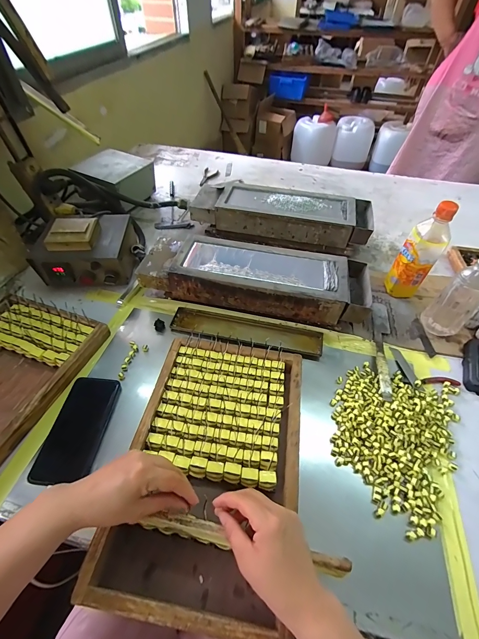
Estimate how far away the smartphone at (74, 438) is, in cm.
45.0
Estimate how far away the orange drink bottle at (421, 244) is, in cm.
59.1
